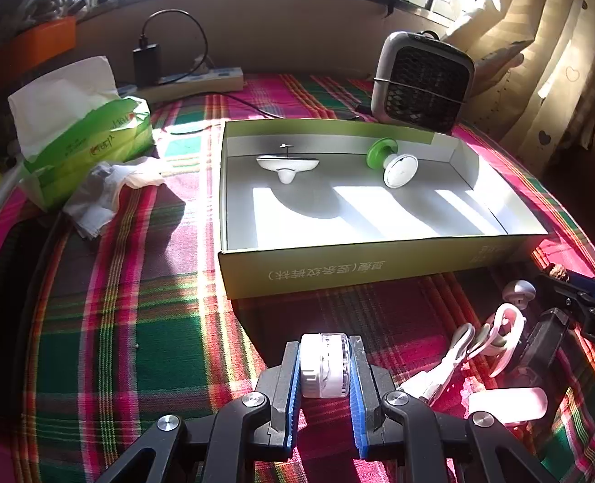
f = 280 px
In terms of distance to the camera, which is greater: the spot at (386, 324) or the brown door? I don't see the brown door anywhere in the frame.
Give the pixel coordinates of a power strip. (196, 80)
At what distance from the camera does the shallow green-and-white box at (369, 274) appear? From where the picture was taken, the shallow green-and-white box at (369, 274) is about 14.5 centimetres away.
